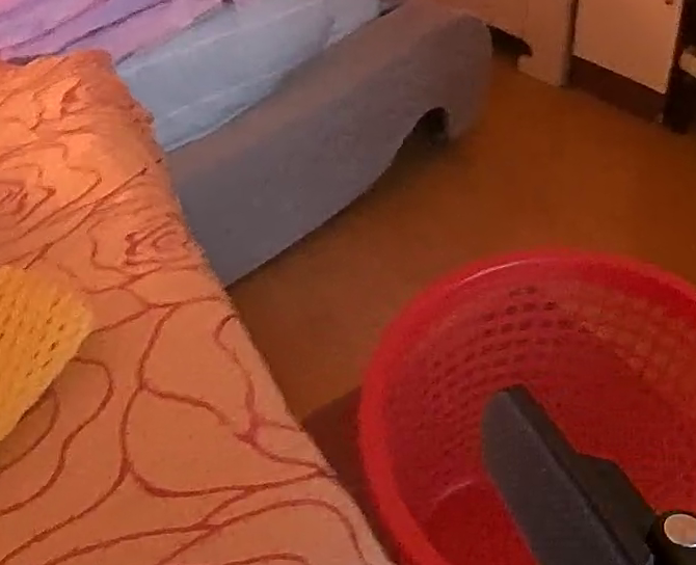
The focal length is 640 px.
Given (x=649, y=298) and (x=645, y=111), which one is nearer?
(x=649, y=298)

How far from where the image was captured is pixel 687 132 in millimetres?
1424

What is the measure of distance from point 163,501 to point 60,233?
5.91 inches

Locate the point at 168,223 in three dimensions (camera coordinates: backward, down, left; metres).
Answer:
(-0.279, -0.026, 0.080)

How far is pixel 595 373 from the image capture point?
13.97 inches

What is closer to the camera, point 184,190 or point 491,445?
point 491,445

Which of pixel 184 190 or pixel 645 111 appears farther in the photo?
pixel 645 111

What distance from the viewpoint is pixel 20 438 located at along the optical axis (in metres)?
0.194

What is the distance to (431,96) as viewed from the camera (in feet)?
3.997

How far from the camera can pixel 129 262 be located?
258 mm

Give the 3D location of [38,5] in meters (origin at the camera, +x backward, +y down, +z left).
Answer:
(-0.738, -0.377, 0.411)

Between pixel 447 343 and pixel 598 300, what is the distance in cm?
9.0

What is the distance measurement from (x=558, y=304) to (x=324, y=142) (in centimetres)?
78.2

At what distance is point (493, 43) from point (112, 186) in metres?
1.649

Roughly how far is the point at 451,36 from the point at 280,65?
37.1 centimetres

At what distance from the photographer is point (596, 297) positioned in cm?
33.1

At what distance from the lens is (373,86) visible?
3.551 feet

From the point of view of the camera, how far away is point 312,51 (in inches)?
42.16

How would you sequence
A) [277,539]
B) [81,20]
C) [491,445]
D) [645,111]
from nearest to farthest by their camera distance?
[491,445] < [277,539] < [81,20] < [645,111]

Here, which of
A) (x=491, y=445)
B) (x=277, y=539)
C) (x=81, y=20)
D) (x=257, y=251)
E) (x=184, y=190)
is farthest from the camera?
(x=257, y=251)

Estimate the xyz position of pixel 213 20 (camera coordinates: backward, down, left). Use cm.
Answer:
(-91.3, -40.4, 19.9)

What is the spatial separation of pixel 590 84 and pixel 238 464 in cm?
160.9

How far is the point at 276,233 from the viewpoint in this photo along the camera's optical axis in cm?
109.3
